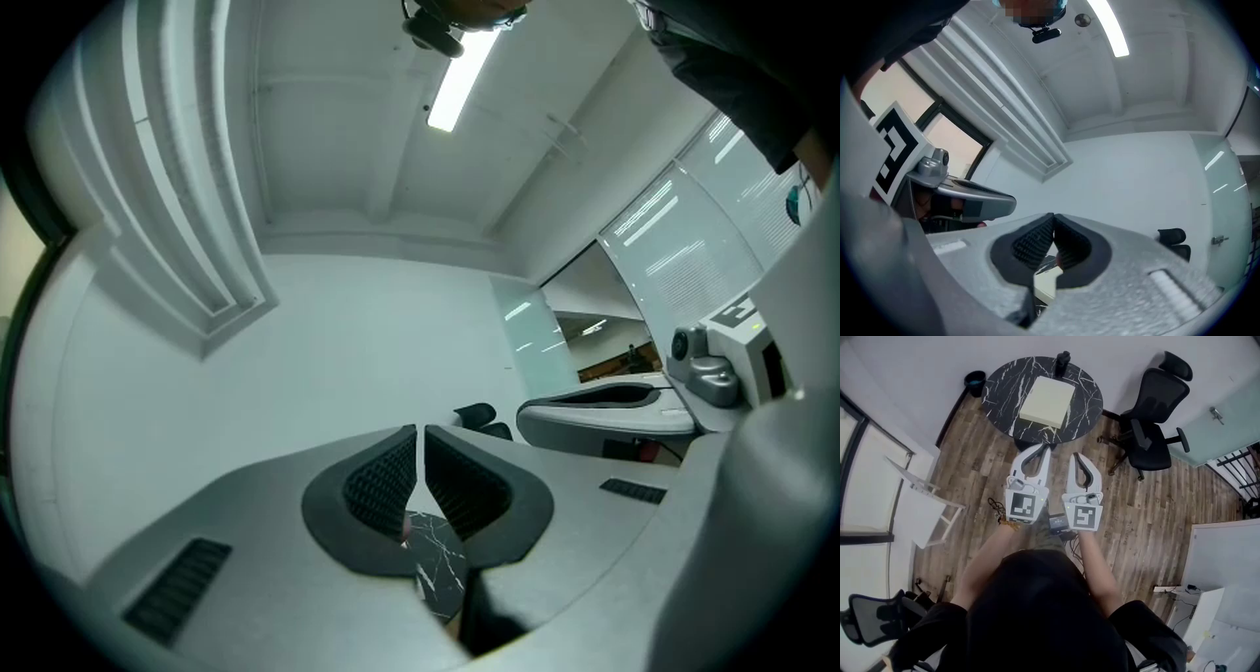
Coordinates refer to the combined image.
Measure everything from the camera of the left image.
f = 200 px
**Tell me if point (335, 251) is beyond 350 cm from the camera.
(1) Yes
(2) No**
2

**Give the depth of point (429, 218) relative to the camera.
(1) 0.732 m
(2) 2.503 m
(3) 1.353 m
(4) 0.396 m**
2

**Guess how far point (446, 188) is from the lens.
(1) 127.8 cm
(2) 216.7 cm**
2

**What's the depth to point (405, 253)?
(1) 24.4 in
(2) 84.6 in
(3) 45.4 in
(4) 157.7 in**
2

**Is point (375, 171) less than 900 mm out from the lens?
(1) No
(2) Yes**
1

